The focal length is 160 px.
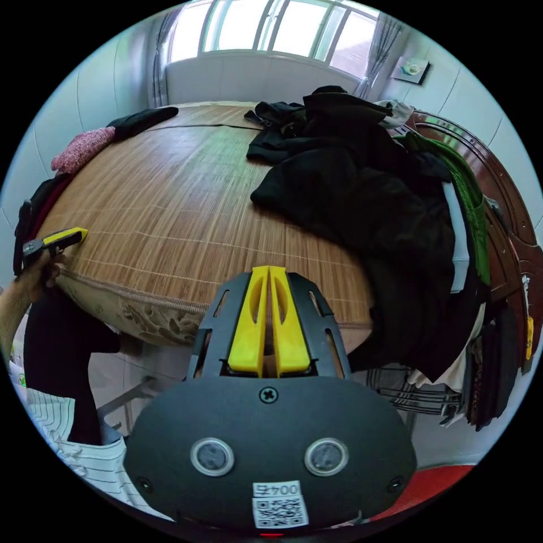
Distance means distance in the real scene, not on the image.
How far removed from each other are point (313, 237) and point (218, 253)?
17.3 cm

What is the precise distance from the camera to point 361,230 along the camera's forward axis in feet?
0.862

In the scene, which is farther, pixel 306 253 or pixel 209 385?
pixel 306 253

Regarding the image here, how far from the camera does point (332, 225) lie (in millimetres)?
286

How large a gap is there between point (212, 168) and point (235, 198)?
0.144m

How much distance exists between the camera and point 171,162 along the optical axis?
1.073 ft

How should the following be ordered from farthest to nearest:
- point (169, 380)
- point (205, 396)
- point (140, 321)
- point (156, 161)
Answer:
point (169, 380) → point (156, 161) → point (140, 321) → point (205, 396)

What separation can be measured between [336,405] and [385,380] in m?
1.063

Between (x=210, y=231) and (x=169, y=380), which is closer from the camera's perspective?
(x=210, y=231)

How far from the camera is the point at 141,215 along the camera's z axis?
0.241 metres

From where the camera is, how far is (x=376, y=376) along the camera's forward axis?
681 mm

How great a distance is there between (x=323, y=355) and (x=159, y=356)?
870 millimetres

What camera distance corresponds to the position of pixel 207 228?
25.5 centimetres

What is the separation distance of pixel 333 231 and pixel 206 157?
0.402 m

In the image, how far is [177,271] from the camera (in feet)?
0.701

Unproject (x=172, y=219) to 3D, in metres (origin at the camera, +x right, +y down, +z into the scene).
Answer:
(-0.186, -0.105, 0.250)

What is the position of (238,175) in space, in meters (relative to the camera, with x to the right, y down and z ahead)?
(-0.083, -0.244, 0.338)

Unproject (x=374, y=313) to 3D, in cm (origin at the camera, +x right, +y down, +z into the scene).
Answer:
(17.4, 6.5, 23.0)

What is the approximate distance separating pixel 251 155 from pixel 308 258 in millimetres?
357

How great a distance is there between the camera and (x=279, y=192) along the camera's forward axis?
0.296 meters

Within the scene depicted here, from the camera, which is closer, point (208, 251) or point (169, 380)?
point (208, 251)

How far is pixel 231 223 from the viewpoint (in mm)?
269

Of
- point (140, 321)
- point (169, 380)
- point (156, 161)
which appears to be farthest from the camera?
point (169, 380)
